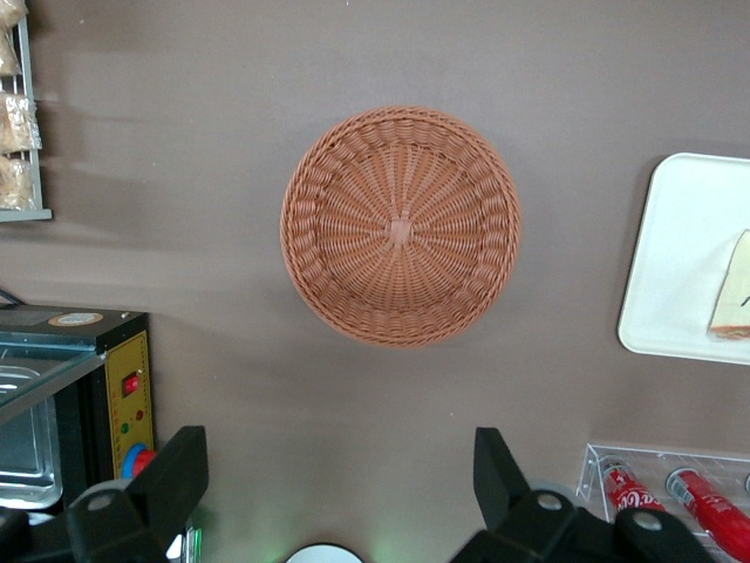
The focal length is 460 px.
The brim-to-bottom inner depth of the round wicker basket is 0.04 m.
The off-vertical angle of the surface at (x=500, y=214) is 35°.
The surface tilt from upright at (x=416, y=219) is 89°.
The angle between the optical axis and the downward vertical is 12°.
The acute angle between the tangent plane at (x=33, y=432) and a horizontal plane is 10°.
